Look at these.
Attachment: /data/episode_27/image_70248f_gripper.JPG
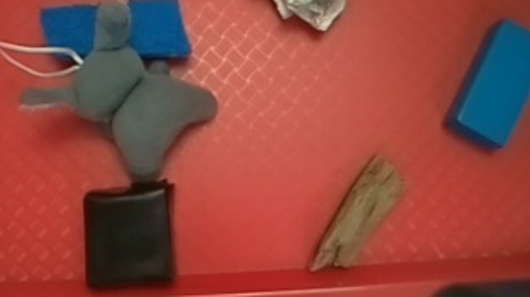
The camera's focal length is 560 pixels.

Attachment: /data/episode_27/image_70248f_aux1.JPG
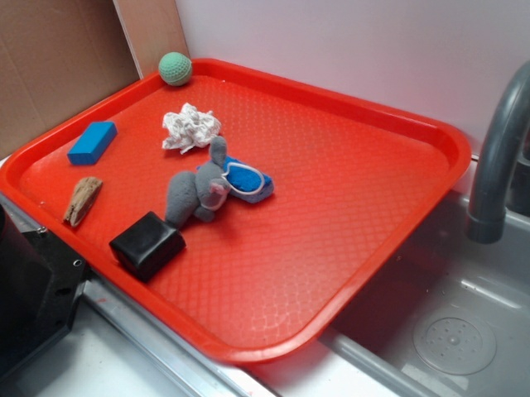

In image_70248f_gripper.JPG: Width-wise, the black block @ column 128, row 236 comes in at 4.1 centimeters.
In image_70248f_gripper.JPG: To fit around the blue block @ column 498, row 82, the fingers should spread 3.4 centimeters.
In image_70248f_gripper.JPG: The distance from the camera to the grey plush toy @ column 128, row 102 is 25.7 centimeters.
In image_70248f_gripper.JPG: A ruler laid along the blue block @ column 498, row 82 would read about 6.4 centimeters.
